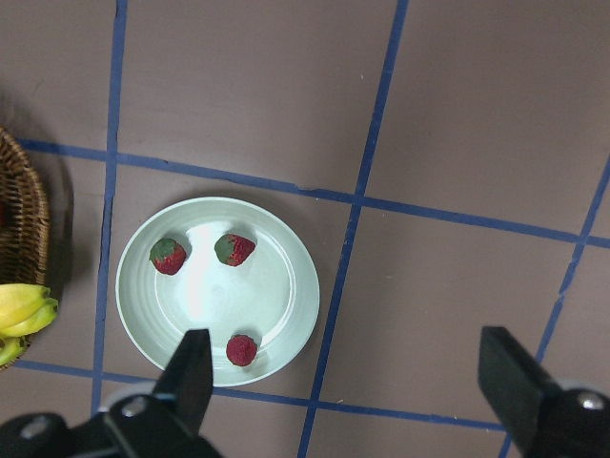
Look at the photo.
> I need to center on the strawberry at (168, 255). Shift left or right? Tell me briefly.
I'm going with left.
> What's the remaining forward stroke to the strawberry at (168, 255)? Tell me briefly.
Roughly 24.8 centimetres ahead of the tips.
> Horizontal alignment with the plate at (265, 298) requires moving which way, left or right? Tell me briefly.
Left, no doubt.
> Looking at this photo, what's the depth of the plate at (265, 298)? Tell me briefly.
Roughly 45.6 centimetres from the viewpoint.
